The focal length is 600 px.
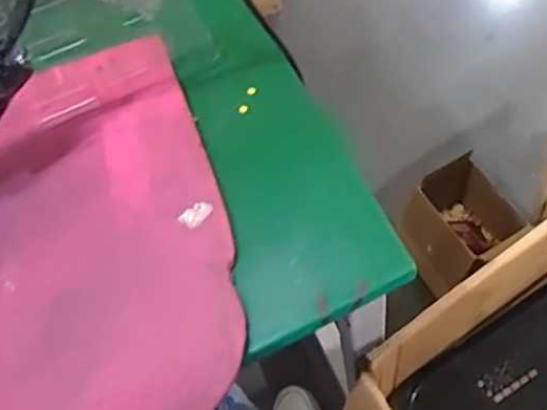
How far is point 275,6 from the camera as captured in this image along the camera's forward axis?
1.662m

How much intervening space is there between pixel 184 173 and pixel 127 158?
49 mm

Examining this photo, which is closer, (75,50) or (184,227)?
(184,227)

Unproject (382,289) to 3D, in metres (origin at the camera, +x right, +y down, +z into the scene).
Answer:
(0.077, 0.059, 0.417)

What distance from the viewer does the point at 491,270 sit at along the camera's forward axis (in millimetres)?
664

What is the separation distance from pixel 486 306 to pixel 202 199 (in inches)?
19.30

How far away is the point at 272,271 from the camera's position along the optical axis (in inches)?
16.92

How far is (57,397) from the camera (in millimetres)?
408

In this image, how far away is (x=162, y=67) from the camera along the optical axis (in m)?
0.526

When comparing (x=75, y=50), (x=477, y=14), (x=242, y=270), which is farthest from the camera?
(x=477, y=14)

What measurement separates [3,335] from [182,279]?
12.1cm

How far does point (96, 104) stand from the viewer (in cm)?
51.6

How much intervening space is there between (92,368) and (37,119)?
0.708 ft

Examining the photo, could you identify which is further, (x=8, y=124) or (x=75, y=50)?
(x=75, y=50)

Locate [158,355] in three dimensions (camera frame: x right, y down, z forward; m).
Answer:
(-0.070, 0.094, 0.404)

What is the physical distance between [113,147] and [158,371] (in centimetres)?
18.5

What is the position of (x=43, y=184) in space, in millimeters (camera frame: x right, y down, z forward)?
(-171, -18, 487)

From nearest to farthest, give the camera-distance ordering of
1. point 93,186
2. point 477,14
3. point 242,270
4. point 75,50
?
point 242,270 < point 93,186 < point 75,50 < point 477,14

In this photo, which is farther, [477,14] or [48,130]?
[477,14]

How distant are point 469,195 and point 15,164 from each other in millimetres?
977

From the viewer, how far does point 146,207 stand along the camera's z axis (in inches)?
18.11

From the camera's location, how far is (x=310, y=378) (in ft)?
4.264

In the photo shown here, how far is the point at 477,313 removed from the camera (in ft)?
2.547
